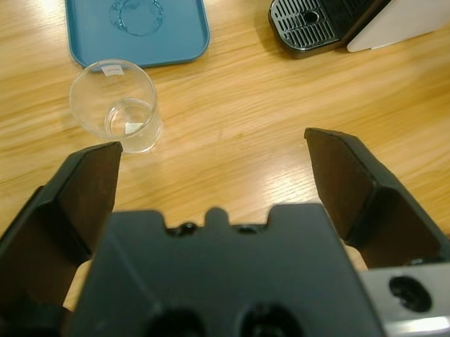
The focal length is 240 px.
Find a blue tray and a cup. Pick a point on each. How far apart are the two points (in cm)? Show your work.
Blue tray: at (135, 8), depth ≈ 30.9 cm
Cup: at (112, 96), depth ≈ 28.8 cm
Offset in the image plane ≈ 12.2 cm
Depth offset = 30.9 - 28.8 = 2.1 cm
Total distance = sqrt(offset in the image plane^2 + depth offset^2) = sqrt(12.2^2 + 2.1^2) = 12.4 cm
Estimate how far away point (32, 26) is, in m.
0.293
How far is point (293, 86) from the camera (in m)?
0.314
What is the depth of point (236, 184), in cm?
28.5
